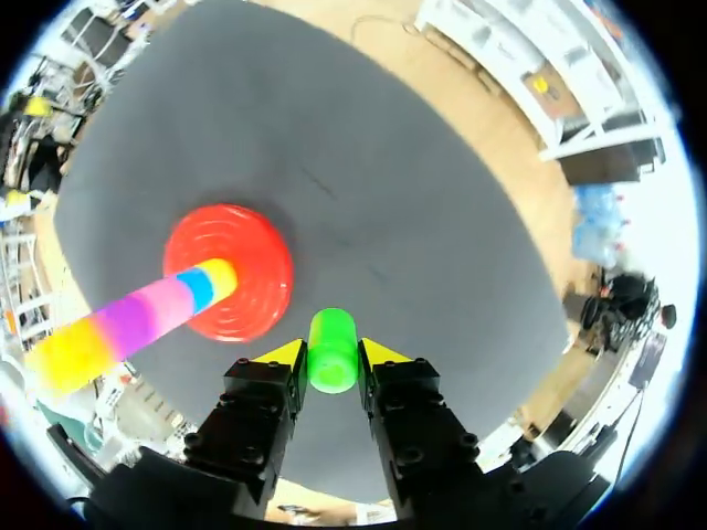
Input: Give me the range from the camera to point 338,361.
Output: 0.097 m
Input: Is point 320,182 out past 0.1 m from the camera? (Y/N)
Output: Y
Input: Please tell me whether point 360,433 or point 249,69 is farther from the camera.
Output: Point 360,433
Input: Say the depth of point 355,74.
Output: 0.237 m
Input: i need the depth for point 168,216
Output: 0.257 m
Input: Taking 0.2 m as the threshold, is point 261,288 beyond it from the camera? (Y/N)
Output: Y
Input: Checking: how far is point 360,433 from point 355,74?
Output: 0.548 m
